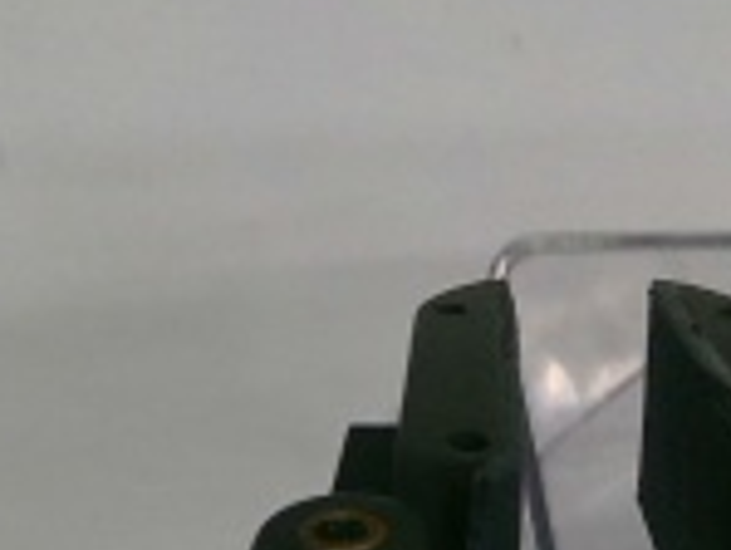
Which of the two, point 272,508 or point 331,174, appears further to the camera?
point 331,174

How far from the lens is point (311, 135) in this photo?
239 millimetres

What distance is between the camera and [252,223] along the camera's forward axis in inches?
8.95

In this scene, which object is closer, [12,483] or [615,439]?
[12,483]

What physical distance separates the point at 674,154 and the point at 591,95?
2.5 cm

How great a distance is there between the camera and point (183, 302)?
217 millimetres

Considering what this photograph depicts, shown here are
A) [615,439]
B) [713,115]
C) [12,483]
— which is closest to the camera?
[12,483]

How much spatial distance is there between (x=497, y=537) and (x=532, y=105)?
0.19m

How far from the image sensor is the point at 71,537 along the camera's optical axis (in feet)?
0.64

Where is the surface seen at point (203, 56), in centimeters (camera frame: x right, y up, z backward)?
(-3.4, 4.7, -24.1)

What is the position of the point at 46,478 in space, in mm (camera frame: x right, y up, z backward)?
(-57, -37, -198)

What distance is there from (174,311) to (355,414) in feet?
0.13

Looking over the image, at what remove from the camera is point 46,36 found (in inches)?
9.29

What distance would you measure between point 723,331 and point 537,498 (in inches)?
5.03

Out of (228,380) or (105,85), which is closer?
(228,380)

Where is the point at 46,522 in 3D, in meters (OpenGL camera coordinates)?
(-0.056, -0.044, -0.195)

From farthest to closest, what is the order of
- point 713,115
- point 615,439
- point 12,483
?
point 713,115 > point 615,439 > point 12,483

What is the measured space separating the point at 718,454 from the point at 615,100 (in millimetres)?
189

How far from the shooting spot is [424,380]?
0.09 meters

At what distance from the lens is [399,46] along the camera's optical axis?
0.25m

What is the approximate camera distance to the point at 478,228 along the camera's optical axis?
23.8 centimetres

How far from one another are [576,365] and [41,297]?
0.358 ft

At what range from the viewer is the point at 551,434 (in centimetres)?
22.1
